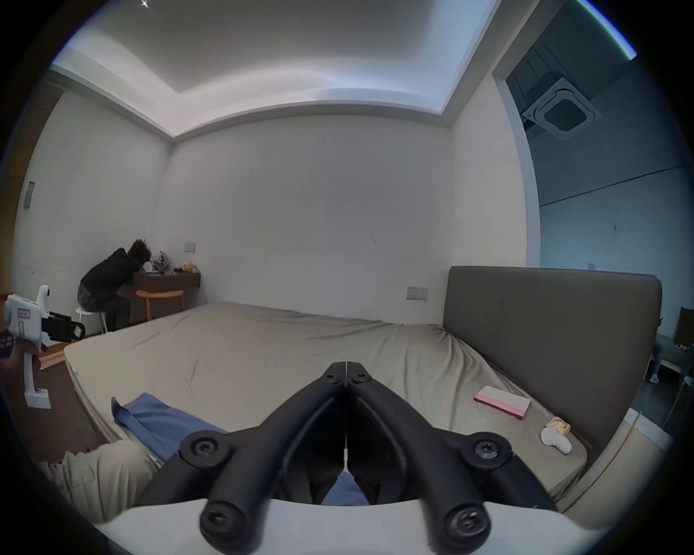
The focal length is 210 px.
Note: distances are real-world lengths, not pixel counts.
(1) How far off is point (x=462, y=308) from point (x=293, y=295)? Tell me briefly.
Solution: Best guess: 128.2 centimeters.
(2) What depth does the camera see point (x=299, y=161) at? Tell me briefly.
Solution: Estimated at 157.7 centimeters.
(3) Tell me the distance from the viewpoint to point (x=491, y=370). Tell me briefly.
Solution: Point (x=491, y=370) sits about 74.5 centimeters away.
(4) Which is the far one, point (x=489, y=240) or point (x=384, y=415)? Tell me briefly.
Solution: It would be point (x=489, y=240).
